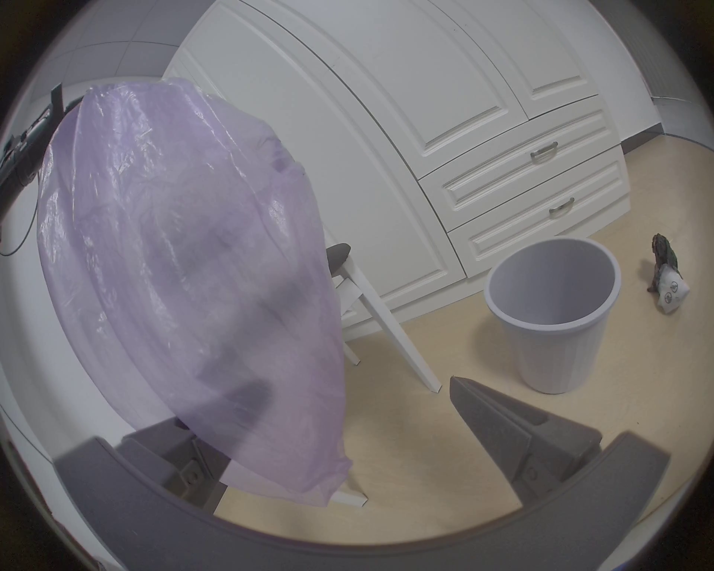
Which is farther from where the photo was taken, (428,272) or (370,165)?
(428,272)

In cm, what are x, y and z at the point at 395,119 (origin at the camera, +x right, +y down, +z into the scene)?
(10.6, -46.1, 42.4)

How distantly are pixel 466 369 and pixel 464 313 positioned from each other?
0.22 m

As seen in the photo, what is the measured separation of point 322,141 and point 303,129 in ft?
0.26

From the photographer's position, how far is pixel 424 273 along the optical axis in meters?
0.65

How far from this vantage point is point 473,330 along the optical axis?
0.53 meters

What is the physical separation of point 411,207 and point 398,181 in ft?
0.29

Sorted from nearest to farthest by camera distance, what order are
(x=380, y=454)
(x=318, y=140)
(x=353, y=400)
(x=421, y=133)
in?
(x=380, y=454) < (x=421, y=133) < (x=318, y=140) < (x=353, y=400)

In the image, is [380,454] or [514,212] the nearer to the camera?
[380,454]

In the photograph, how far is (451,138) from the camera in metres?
0.41

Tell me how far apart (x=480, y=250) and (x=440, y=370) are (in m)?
0.40

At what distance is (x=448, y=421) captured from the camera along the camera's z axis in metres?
0.36

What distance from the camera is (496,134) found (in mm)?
370

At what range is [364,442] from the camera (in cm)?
43.8

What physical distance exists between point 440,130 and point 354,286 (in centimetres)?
49.2

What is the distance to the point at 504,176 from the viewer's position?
421mm

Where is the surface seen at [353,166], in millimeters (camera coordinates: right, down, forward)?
(-9, -360, 520)

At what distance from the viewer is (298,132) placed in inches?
19.35

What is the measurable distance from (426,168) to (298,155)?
0.40 m

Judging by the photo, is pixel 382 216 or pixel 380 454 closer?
pixel 380 454

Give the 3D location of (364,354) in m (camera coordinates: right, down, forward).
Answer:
(0.032, 0.286, 0.775)

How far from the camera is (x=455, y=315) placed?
2.068 ft

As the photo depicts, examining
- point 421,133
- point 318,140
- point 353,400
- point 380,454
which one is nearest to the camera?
point 380,454
